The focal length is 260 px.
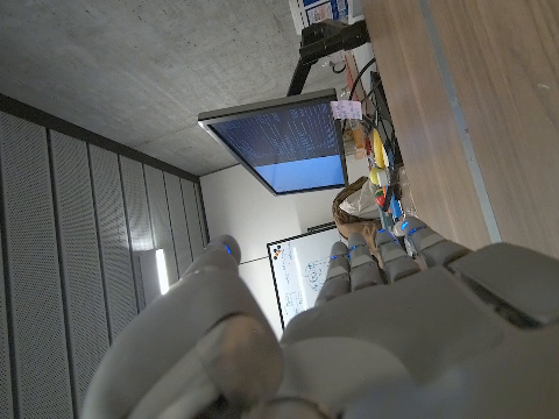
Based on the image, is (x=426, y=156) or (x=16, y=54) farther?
(x=16, y=54)

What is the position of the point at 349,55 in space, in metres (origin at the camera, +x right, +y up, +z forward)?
(0.330, 0.649, 1.183)

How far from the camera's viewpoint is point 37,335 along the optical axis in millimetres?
1296

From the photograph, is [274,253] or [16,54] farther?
[274,253]

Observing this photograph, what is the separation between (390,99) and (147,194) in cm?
201.6

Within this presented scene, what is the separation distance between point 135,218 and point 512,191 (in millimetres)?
2126

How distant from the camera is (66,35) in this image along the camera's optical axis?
1.26m

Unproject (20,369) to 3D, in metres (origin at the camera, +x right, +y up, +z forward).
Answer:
(-1.063, -0.619, 1.210)

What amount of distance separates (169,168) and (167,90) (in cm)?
97.7

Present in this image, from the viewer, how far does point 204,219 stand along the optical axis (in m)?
2.63

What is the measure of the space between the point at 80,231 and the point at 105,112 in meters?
0.66

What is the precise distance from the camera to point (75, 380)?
4.446 feet

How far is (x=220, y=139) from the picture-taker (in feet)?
2.65

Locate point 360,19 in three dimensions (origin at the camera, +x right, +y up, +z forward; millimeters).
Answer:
(216, 457, 675)

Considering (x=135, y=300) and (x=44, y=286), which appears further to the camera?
(x=135, y=300)

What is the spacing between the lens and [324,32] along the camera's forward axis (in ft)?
2.65

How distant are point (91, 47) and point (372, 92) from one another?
1.30 meters

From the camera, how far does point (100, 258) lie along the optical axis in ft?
5.42

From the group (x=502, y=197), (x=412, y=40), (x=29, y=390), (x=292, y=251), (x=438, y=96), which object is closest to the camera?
(x=502, y=197)

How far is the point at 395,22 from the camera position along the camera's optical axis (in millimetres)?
363

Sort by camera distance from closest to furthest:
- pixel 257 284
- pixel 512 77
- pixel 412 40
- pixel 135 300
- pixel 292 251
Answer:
pixel 512 77
pixel 412 40
pixel 135 300
pixel 292 251
pixel 257 284

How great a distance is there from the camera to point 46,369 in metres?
1.28

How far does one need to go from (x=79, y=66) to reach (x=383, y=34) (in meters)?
1.51
